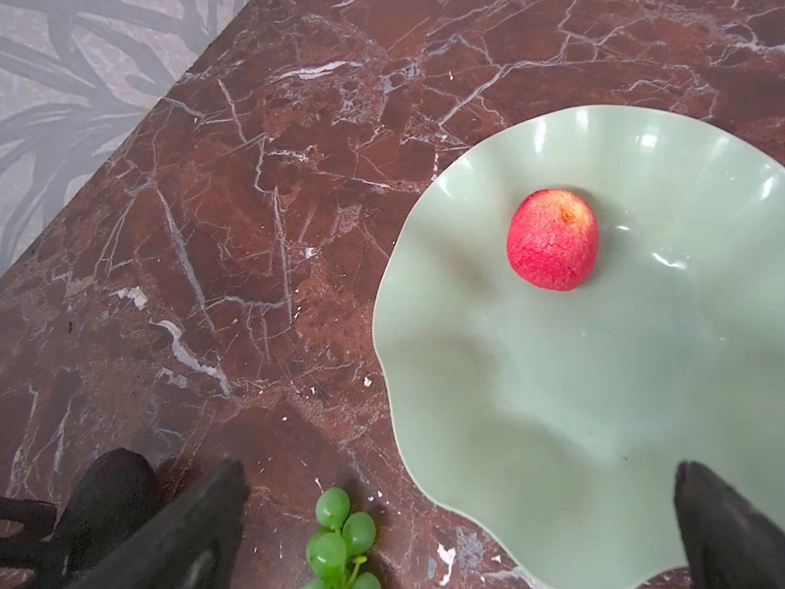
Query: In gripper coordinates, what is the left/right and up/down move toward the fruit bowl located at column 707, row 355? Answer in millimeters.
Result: 137 mm right, 71 mm down
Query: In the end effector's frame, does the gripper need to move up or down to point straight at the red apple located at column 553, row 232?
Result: down
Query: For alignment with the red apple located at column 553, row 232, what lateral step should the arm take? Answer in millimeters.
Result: 58 mm right
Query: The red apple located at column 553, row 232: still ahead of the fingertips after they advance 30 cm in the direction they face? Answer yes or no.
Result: no
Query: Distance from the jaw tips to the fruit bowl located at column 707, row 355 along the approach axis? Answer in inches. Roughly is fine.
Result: approximately 5 in
